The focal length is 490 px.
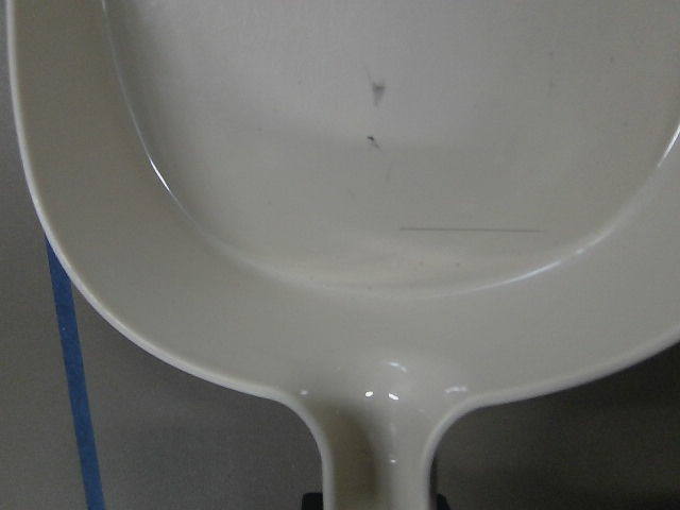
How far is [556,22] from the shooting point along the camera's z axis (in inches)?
6.41

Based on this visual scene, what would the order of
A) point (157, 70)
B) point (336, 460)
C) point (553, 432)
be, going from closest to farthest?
point (336, 460)
point (157, 70)
point (553, 432)

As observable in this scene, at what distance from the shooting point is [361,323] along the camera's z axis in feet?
0.537

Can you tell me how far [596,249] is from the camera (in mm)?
163

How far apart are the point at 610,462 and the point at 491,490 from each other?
55mm

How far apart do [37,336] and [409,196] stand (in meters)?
0.204

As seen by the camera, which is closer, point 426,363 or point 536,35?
point 426,363

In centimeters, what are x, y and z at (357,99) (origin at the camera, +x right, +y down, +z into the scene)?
(0.6, -5.7, 17.8)

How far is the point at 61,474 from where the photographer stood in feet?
0.860

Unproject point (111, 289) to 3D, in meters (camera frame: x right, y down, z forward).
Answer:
(-0.071, 0.010, 0.154)

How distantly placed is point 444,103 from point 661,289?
9.0 centimetres

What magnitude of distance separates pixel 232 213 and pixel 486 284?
3.89 inches

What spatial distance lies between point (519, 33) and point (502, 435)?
0.171 metres

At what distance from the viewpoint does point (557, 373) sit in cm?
12.6

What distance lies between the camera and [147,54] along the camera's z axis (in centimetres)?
19.3

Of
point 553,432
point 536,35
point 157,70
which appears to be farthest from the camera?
point 553,432

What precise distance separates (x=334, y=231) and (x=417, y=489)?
3.64 inches

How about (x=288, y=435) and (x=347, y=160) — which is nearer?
(x=347, y=160)

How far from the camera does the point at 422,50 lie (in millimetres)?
172

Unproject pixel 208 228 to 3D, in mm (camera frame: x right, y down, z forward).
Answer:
(-52, -11, 195)

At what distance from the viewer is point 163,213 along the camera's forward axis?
19.1 cm

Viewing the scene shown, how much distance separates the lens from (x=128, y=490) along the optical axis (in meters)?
0.259

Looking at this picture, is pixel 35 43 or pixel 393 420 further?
pixel 35 43
